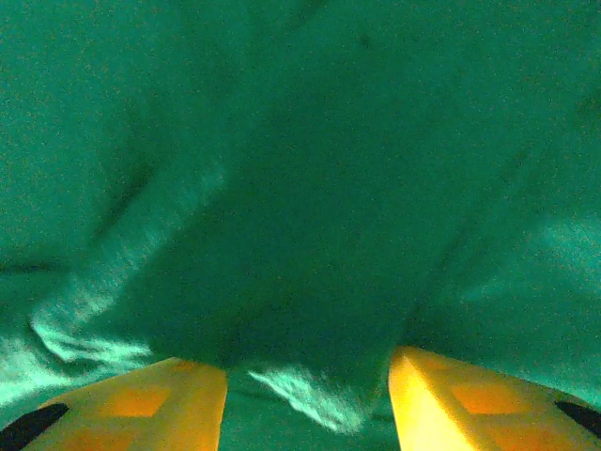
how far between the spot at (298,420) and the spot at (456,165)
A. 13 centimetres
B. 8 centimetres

B

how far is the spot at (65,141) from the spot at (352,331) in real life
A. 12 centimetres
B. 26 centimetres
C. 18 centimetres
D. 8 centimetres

D

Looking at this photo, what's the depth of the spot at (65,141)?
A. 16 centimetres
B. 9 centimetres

B

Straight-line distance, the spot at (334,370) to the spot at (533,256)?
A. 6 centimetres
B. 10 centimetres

A

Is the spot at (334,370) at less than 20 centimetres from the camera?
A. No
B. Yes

B

